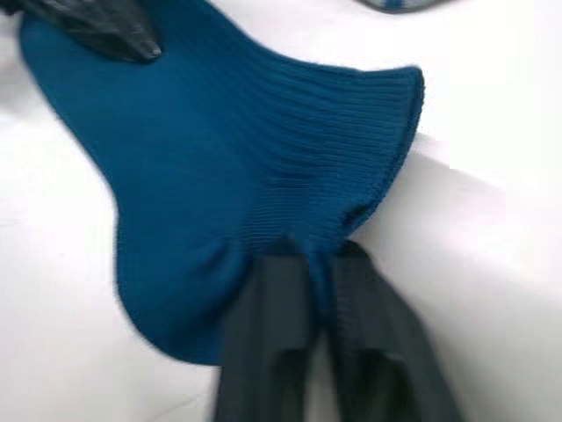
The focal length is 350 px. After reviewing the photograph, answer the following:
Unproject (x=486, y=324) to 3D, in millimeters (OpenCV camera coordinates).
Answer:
(56, 32, 93)

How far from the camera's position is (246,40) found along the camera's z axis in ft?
0.43

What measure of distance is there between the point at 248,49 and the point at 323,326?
0.10m

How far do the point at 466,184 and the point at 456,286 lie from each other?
3.4cm

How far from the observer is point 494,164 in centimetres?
11.3

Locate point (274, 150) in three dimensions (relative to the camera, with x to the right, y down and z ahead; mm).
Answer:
(-2, -18, 108)

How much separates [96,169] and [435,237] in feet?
0.41

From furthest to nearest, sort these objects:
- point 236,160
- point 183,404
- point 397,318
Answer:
point 236,160 → point 183,404 → point 397,318

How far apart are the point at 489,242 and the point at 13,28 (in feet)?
0.82

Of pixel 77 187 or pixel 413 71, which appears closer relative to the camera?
pixel 413 71

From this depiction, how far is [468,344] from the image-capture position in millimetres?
92

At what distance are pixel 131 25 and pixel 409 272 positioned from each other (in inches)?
5.76

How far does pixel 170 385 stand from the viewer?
8.9 cm

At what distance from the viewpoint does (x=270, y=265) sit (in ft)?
0.23

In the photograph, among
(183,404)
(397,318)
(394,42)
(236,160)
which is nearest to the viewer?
(397,318)

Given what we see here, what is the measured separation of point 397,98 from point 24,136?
0.16 metres

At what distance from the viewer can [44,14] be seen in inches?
6.09

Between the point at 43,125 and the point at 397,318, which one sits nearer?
the point at 397,318

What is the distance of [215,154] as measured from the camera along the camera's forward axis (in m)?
0.12

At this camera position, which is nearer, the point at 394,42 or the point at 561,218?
the point at 561,218

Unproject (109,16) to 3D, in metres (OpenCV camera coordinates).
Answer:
(-0.074, -0.083, 0.147)

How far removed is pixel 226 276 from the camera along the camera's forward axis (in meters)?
0.09

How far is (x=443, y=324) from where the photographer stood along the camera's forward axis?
94mm
